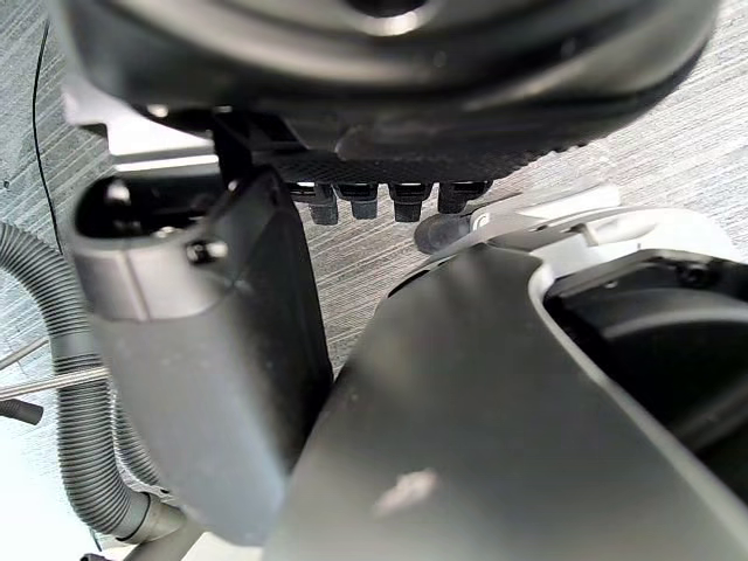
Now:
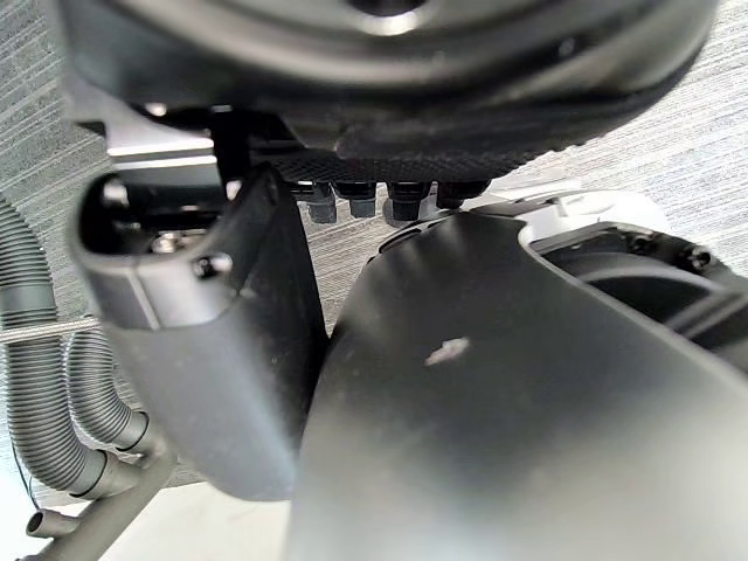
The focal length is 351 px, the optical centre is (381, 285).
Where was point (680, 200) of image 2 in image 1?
[742, 201]
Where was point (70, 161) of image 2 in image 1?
hidden
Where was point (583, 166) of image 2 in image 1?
[626, 174]
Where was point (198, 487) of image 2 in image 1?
hidden
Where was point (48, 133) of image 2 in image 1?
hidden
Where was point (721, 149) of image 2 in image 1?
out of view
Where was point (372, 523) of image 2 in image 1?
out of view
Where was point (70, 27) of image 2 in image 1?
on the gripper
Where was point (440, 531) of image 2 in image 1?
out of view
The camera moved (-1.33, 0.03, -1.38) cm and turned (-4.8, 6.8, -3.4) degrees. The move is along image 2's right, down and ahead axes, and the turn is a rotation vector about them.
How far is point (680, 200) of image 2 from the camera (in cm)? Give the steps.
Match in image 1: (742, 201)
Lens distortion: small
With the camera's turn undone = (742, 201) rotated by (4.8, -6.8, 3.4) degrees = (676, 199)
Disparity in x = 676 − 680 = -4 px, too small to triangulate
Depth ≈ 60.0 cm
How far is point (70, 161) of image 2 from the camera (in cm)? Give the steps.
Match in image 1: hidden, so can't triangulate
Depth ≈ 72.3 cm
